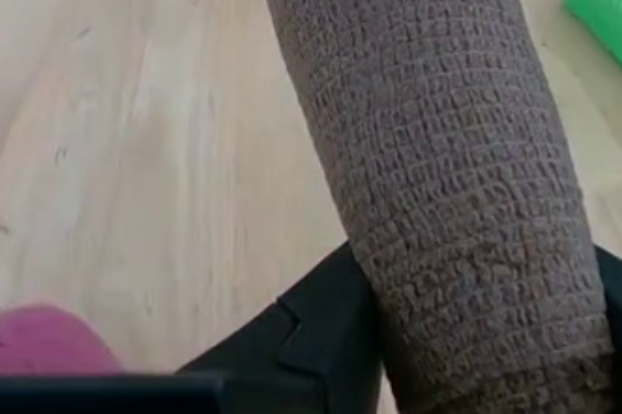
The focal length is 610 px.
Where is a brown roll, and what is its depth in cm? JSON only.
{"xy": [428, 105], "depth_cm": 8.1}
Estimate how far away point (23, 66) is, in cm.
28.7
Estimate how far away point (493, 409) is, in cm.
7.2
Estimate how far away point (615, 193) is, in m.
0.280
